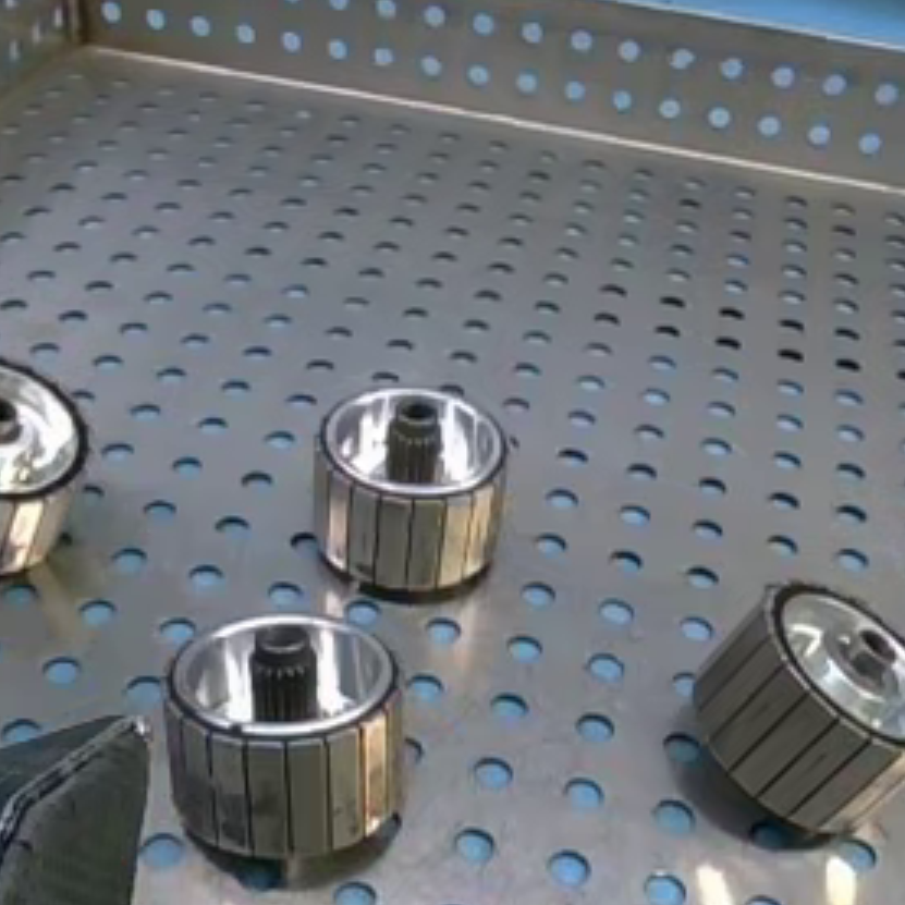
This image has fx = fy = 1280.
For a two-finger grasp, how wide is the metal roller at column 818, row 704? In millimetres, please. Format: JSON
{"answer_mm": 35}
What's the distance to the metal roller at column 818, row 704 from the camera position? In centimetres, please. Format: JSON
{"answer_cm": 20}
